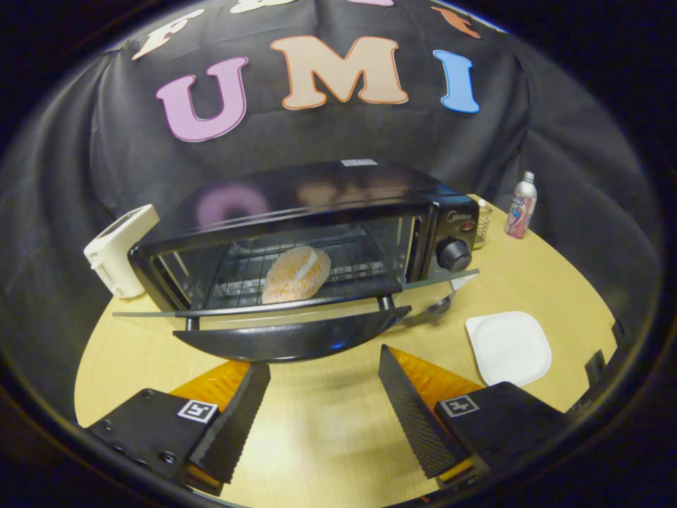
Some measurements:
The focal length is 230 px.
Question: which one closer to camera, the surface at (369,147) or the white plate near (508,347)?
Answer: The white plate near (508,347)

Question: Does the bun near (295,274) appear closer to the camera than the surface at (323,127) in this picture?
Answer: Yes

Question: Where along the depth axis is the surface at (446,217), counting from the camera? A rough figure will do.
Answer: 18 cm

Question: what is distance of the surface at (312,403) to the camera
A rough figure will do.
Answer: 20 cm

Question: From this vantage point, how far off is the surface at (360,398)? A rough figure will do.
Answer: 20 cm

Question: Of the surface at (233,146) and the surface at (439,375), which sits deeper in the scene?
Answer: The surface at (233,146)

